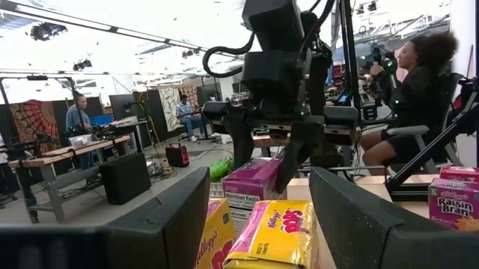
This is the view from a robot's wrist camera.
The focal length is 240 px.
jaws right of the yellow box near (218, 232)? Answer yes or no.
Yes.
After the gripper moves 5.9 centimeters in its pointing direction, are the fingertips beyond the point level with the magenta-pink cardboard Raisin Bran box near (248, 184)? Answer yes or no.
No.
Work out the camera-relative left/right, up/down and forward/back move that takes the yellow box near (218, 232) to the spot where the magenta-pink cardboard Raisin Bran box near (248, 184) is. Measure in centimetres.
Right 2.5 centimeters, then up 3.0 centimeters, then forward 4.3 centimeters.
